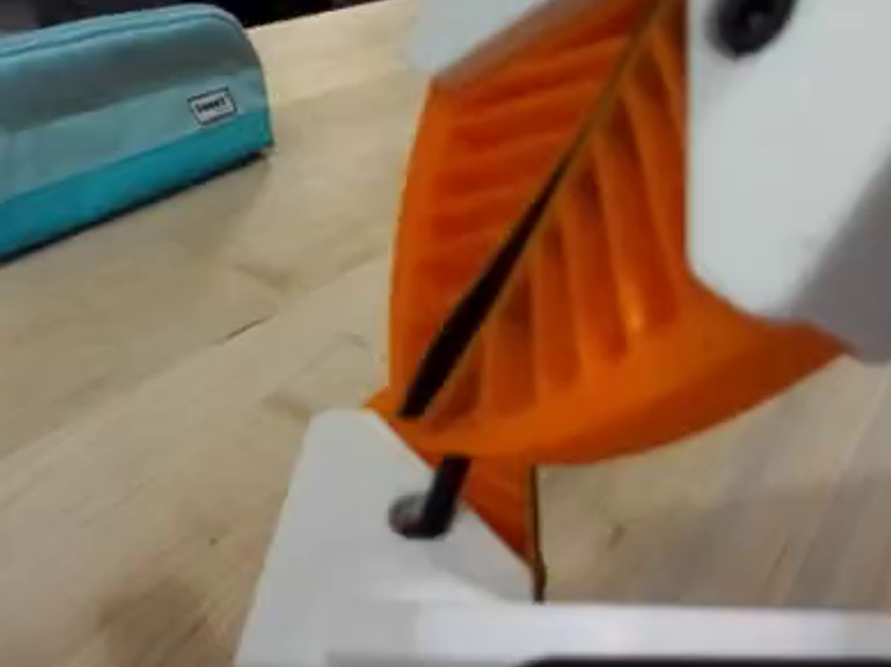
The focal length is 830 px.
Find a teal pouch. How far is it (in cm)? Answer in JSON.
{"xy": [51, 122], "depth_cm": 42.3}
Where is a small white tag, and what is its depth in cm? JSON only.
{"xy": [213, 108], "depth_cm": 49.3}
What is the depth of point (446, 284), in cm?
14.3
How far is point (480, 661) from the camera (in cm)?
9.2
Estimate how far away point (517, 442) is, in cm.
12.4
